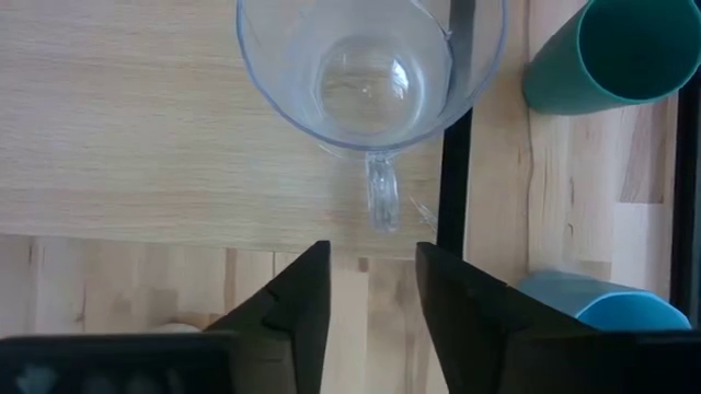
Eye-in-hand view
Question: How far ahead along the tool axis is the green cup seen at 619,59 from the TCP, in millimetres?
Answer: 196 mm

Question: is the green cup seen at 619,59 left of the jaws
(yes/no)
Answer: No

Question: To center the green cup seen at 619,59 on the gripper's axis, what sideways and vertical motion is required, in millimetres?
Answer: Right 197 mm / up 57 mm

